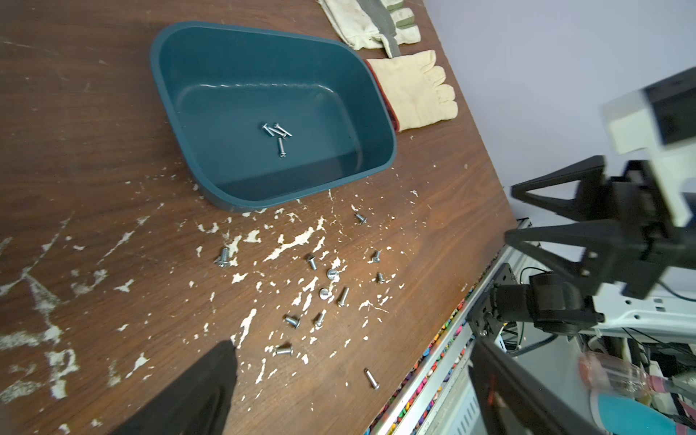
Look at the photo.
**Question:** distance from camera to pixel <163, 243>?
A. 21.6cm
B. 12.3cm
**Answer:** A.

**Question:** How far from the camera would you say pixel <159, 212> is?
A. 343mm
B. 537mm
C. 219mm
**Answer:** C.

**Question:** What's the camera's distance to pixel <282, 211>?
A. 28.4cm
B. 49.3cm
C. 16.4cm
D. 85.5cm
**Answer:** A.

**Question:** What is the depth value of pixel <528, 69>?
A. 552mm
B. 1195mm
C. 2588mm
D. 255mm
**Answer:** A.

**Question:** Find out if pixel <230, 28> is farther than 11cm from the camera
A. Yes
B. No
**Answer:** A.

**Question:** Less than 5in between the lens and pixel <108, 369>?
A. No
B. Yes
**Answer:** A.

